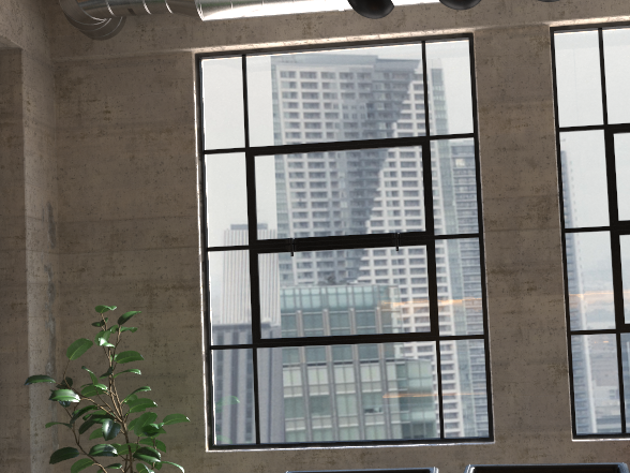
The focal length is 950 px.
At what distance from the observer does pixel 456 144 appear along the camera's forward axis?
5906 mm

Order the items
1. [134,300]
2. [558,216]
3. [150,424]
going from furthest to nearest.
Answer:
[134,300] → [558,216] → [150,424]

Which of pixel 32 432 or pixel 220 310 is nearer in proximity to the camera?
pixel 32 432

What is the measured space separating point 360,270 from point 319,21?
1571 mm

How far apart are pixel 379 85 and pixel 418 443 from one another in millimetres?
2245

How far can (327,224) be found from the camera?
600 cm

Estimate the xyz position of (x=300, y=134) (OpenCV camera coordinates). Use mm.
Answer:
(-90, -645, 6067)

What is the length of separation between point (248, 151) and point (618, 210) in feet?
7.68

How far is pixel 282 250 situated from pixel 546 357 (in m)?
1.76

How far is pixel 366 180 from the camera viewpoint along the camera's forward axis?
235 inches

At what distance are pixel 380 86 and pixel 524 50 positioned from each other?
2.99 ft

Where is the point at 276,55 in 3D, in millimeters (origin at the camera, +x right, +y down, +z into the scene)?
(-241, -1157, 6133)

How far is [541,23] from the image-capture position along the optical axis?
577 centimetres

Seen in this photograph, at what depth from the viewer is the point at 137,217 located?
20.1 ft

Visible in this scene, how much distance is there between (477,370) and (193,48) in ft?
8.83

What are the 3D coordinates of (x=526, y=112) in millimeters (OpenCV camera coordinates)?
(1296, -760, 5785)

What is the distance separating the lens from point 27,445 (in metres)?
5.65

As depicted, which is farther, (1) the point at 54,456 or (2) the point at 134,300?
(2) the point at 134,300

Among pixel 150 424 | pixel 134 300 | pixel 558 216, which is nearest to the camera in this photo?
pixel 150 424

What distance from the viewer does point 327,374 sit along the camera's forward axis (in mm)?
5917

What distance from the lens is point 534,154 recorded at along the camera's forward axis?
576 centimetres

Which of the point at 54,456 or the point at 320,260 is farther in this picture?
the point at 320,260

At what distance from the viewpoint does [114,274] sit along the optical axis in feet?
20.0
